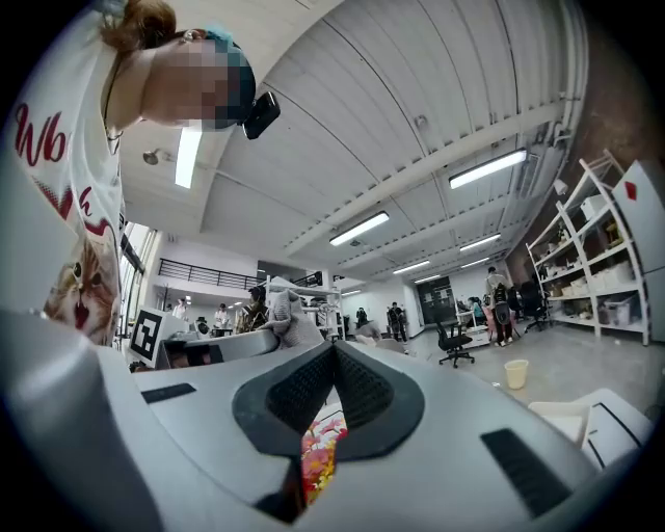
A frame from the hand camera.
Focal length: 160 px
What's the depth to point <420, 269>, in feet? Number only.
17

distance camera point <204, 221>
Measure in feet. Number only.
8

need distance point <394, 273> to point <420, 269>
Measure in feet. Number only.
4

